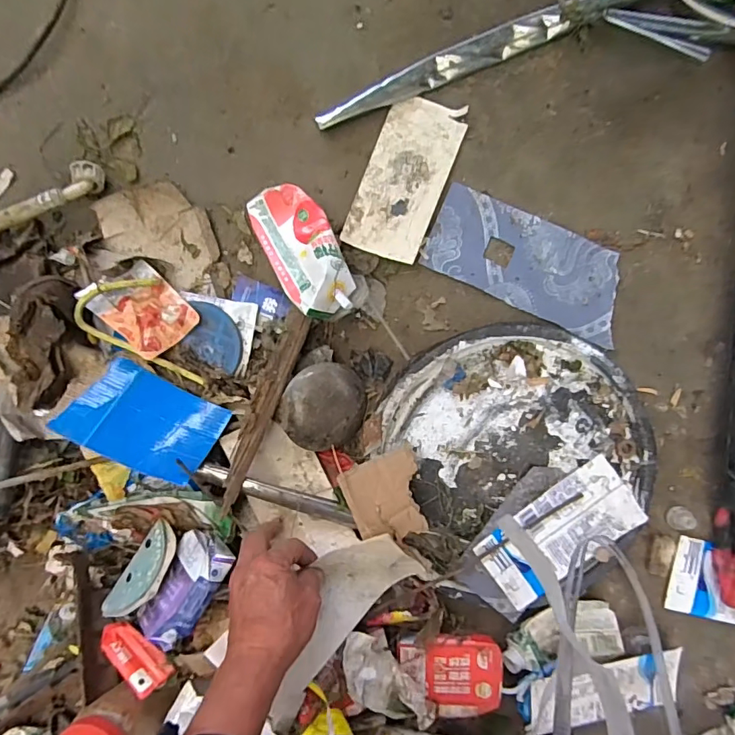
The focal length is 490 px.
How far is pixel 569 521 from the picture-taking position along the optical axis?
19.65 inches

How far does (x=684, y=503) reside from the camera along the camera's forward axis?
1.698 feet

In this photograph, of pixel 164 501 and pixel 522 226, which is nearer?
pixel 164 501

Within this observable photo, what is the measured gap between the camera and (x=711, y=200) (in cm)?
53.1

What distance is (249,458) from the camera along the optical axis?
47.3 centimetres

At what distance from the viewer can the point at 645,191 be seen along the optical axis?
53.7cm

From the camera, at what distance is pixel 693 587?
500 mm

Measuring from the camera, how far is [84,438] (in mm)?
453

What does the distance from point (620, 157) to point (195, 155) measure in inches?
17.68

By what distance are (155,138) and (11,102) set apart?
0.16m

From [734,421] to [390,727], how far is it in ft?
1.58

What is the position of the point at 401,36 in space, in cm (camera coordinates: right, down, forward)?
(3.6, -33.7, 55.6)

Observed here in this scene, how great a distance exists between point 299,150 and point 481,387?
0.32m

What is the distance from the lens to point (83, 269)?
553mm

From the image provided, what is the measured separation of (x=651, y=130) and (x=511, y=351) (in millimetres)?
275

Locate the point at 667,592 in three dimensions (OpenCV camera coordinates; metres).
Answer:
(0.332, 0.251, 0.509)

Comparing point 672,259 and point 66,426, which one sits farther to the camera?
point 672,259

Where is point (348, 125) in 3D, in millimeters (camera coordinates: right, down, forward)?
(-18, -247, 551)

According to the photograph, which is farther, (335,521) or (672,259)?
(672,259)

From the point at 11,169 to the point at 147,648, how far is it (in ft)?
1.71

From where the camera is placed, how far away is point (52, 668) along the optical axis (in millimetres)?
518
